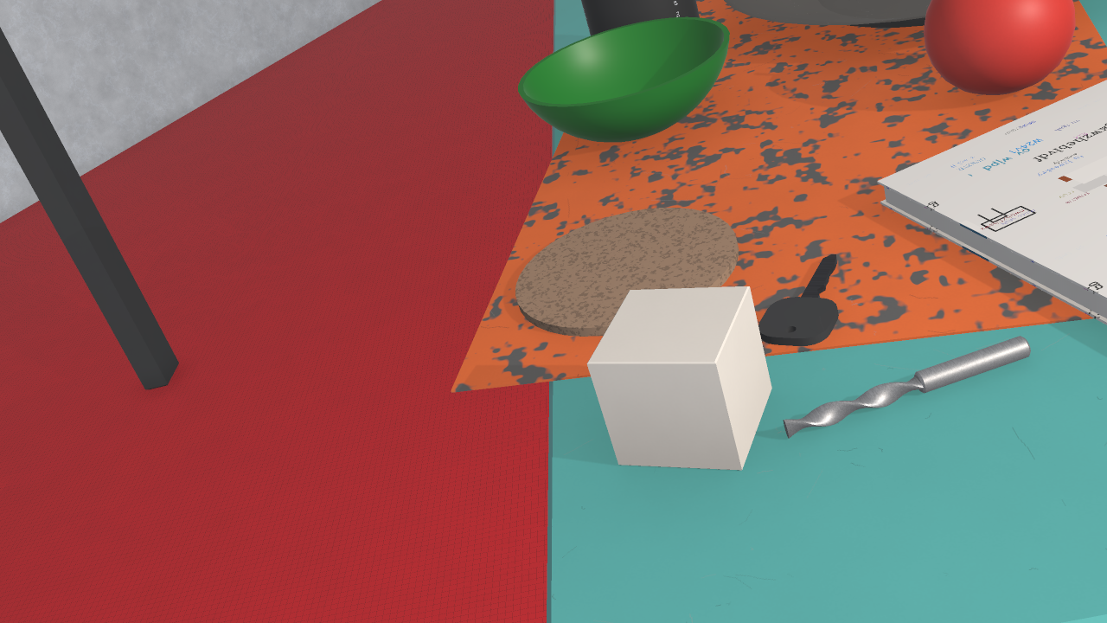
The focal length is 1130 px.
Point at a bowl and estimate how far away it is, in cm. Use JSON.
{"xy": [626, 73], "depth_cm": 65.0}
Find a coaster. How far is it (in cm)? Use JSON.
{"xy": [621, 262], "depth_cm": 48.0}
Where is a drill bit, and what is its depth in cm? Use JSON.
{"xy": [918, 382], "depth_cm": 35.9}
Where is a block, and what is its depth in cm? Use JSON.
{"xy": [682, 377], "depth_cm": 34.1}
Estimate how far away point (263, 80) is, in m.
3.53
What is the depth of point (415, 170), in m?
2.52
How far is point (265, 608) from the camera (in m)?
1.39
